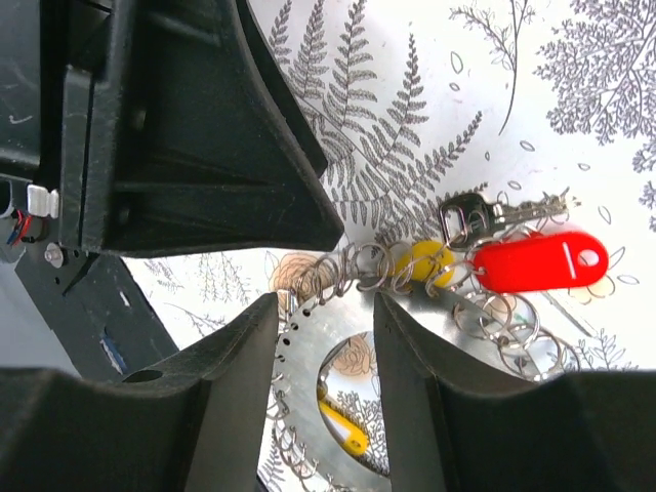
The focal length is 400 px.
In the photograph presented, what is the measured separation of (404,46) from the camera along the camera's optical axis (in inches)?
6.61

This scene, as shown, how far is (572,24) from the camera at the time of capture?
5.56 inches

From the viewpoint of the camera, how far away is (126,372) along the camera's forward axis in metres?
0.308

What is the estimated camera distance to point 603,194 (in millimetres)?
148

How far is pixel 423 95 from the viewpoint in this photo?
0.554 ft

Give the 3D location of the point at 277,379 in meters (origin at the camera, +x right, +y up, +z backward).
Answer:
(-0.030, -0.075, -0.234)

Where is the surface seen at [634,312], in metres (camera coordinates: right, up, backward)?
(0.116, -0.023, -0.151)

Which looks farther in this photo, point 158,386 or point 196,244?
point 196,244

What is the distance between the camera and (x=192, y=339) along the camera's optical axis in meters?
0.266

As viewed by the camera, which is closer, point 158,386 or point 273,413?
point 158,386

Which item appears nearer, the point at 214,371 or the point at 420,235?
the point at 214,371

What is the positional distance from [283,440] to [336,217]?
17.0 cm

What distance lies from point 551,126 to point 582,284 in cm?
6.0

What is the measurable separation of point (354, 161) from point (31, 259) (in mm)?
303

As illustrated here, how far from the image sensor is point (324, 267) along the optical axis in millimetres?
208

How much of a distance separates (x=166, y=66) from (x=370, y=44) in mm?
109

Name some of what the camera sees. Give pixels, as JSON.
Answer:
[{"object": "keyring", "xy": [304, 354]}]

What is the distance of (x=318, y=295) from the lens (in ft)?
0.673
